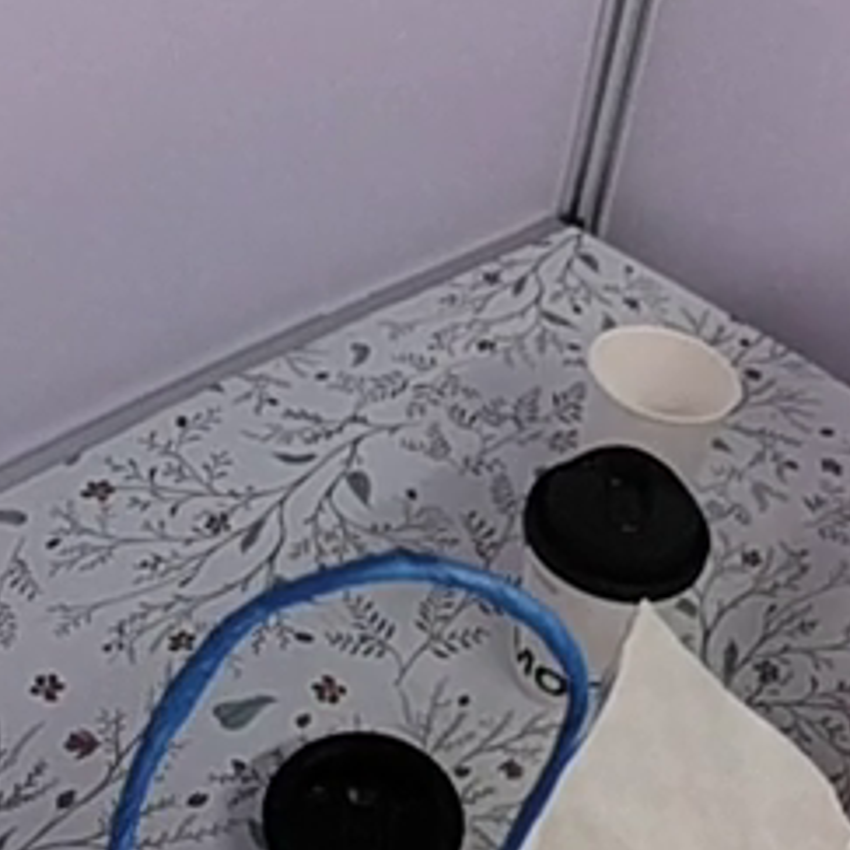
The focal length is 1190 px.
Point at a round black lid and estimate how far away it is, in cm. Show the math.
Location: (362, 820)
Opposite edges: (264, 823), (463, 823)
Apparent size = 463 - 264 = 199 px
Actual size ≈ 8.9 cm
Distance from the camera = focal length × actual size / apparent size = 1190 × 8.9 / 199 = 53.2 cm
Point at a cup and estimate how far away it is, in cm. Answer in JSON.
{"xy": [659, 386], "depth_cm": 67.2}
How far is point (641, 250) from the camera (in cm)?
102.9
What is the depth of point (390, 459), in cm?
73.1
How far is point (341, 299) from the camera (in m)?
0.859
